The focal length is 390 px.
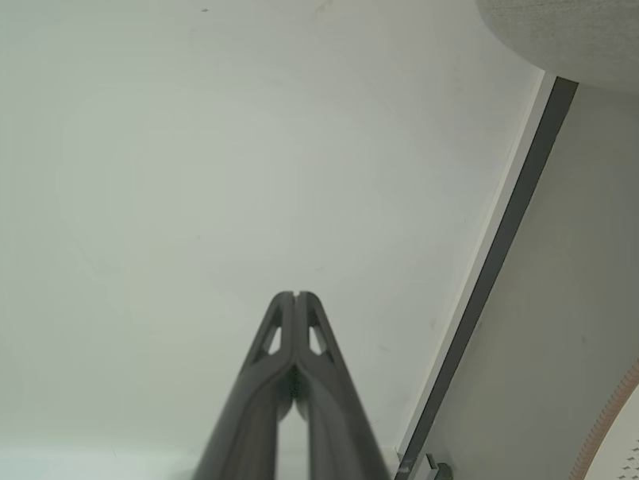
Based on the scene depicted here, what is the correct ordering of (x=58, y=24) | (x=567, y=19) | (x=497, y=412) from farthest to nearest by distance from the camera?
(x=497, y=412) > (x=58, y=24) > (x=567, y=19)

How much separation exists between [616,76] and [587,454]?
36.7 centimetres

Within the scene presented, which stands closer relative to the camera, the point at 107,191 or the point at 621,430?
the point at 621,430

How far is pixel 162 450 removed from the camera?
972 mm

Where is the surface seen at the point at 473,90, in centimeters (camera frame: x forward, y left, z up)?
(64.5, -24.1, 23.3)

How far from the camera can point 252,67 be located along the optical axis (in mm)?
595

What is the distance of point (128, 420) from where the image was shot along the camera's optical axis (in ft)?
2.978

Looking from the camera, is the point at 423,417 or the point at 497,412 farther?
the point at 423,417

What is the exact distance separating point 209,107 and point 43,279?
46.4cm

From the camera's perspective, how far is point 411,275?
794mm

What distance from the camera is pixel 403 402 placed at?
3.182ft

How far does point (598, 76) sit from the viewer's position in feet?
1.000

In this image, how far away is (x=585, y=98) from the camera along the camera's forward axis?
0.639 meters

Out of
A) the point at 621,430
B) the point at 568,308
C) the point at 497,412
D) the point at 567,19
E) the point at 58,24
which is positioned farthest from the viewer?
the point at 497,412

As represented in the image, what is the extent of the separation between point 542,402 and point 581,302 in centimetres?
19.0

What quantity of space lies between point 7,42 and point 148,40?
0.653ft

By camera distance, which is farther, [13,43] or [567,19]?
[13,43]

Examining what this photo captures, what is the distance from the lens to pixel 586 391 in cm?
57.3

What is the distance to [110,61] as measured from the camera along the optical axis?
0.569m

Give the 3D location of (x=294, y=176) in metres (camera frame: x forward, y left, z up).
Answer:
(0.676, 0.045, 0.108)

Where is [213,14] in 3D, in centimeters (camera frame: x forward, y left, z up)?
(56.0, 14.8, 31.2)

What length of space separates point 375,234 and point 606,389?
42.6cm

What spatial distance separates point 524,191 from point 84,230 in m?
0.792
